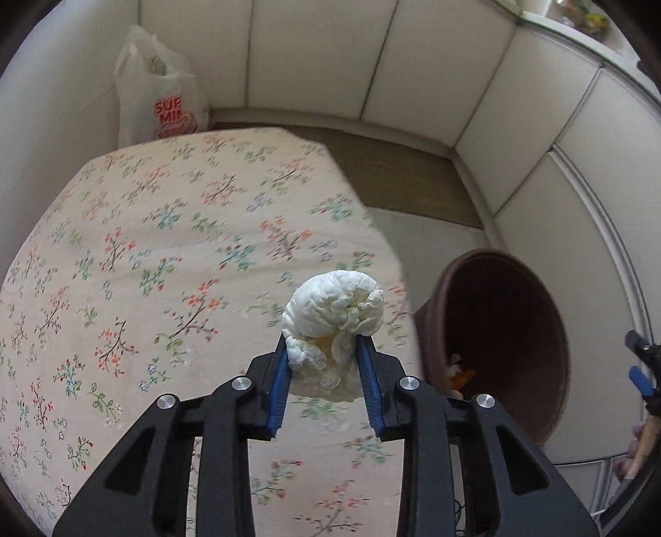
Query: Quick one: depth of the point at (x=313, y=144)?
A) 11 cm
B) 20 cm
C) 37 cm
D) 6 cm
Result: C
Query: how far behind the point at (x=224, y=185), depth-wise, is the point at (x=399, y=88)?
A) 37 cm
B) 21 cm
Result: A
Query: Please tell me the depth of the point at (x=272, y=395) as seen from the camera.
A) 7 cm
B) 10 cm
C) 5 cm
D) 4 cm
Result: A
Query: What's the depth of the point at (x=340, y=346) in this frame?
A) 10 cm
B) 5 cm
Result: A
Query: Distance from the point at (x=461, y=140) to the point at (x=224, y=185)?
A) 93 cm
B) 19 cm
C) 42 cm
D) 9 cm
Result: A
